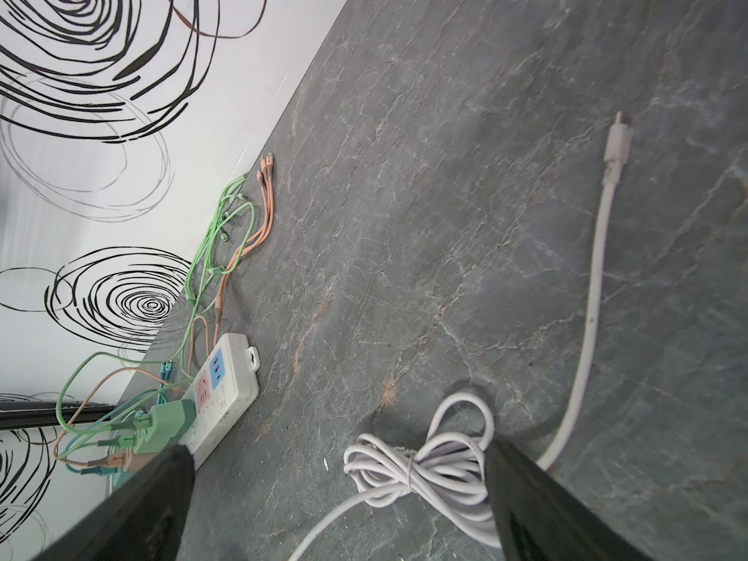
Straight-line range from the fingertips to the longer white power strip near <224, 390>: twenty-eight centimetres.
